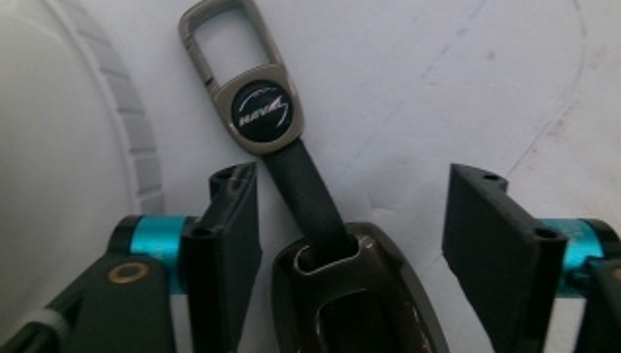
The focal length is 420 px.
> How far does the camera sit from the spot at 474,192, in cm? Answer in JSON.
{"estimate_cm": 8.2}
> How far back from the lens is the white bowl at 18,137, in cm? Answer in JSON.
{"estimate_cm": 9.8}
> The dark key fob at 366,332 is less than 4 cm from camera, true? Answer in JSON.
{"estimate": false}
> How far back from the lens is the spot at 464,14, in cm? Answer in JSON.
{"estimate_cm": 11.5}
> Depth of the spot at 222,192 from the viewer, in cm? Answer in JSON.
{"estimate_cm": 8.2}
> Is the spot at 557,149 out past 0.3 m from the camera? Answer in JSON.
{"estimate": false}
